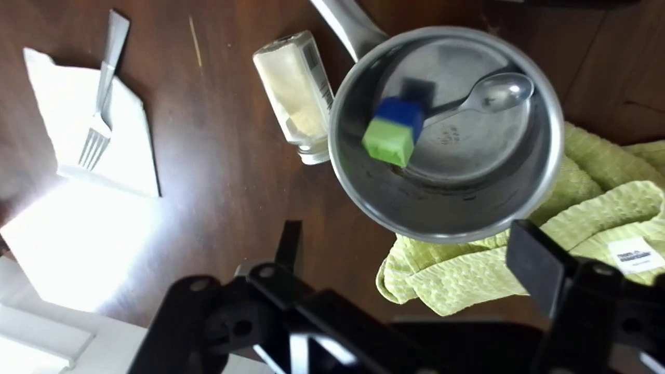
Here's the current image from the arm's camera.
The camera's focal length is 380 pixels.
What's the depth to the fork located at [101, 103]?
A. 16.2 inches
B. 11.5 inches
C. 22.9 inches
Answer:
A
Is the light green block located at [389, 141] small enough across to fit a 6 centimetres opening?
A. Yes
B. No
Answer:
A
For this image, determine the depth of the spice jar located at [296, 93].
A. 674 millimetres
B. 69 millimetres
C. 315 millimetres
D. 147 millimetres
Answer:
C
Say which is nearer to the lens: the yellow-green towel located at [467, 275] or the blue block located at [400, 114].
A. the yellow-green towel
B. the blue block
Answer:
B
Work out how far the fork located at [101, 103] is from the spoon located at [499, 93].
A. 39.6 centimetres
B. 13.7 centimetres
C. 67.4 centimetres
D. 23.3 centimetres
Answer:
A
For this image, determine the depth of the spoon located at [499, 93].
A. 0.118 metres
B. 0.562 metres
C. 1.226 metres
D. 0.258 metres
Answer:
D
